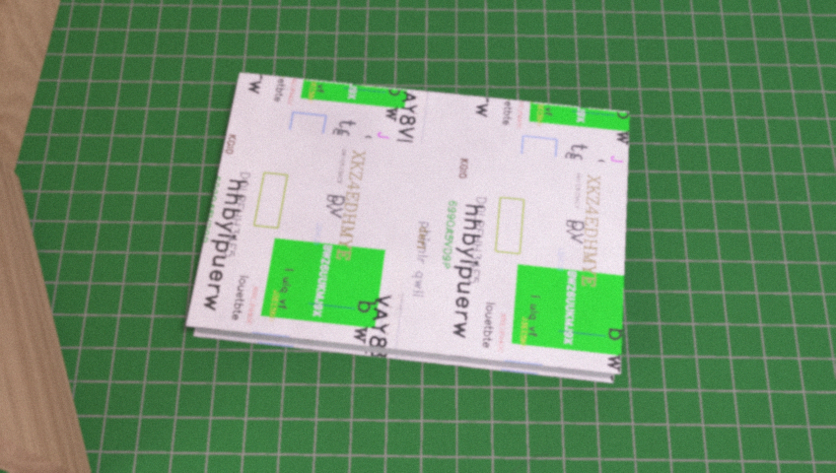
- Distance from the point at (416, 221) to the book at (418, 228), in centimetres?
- 0.4 centimeters
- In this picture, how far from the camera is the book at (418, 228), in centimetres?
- 44.8 centimeters
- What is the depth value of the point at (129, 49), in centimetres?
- 50.3 centimeters
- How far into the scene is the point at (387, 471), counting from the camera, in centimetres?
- 42.3 centimeters
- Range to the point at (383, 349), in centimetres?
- 43.5 centimeters
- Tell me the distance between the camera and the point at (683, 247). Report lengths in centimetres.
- 46.3 centimeters
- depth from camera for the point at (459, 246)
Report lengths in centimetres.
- 44.4 centimeters
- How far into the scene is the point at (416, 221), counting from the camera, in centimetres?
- 44.9 centimeters
